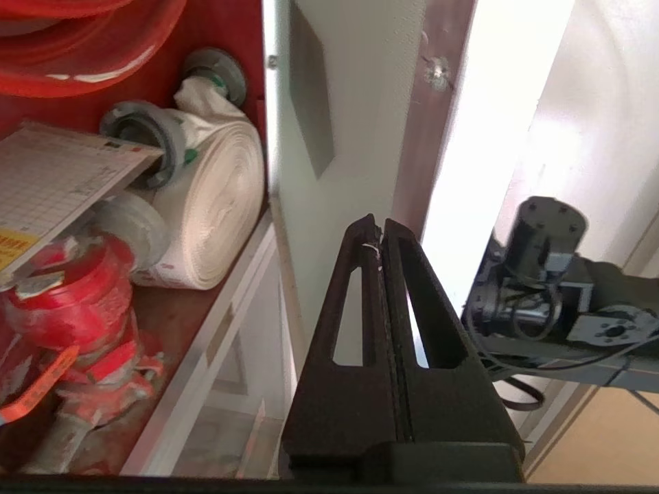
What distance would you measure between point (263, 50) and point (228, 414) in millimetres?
535

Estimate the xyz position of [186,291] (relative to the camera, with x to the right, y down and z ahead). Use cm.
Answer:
(-19.2, 5.9, 60.3)

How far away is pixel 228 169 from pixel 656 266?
702 mm

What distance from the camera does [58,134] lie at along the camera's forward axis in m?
0.423

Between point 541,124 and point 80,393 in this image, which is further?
point 541,124

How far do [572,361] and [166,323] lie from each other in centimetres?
45.4

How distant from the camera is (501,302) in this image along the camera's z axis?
37.6cm

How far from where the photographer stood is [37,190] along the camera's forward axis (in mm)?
357

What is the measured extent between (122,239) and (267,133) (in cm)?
33.2

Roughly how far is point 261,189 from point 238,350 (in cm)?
25.8

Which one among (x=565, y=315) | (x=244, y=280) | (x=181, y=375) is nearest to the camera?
(x=565, y=315)

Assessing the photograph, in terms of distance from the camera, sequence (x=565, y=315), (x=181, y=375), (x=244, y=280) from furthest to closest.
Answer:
(x=244, y=280) > (x=181, y=375) > (x=565, y=315)

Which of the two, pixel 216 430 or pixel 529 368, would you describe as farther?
pixel 216 430

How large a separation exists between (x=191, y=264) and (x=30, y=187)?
0.710ft

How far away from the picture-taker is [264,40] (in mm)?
643

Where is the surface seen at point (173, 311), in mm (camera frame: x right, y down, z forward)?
(-200, 82, 575)

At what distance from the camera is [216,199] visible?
23.65 inches

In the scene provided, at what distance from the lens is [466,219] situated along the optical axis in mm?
163

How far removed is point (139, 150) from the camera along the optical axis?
0.410 meters

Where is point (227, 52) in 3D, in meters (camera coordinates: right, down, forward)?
(-0.160, -0.306, 0.706)

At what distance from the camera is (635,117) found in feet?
2.150

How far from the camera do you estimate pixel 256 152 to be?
70.5 centimetres

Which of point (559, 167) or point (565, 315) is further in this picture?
point (559, 167)
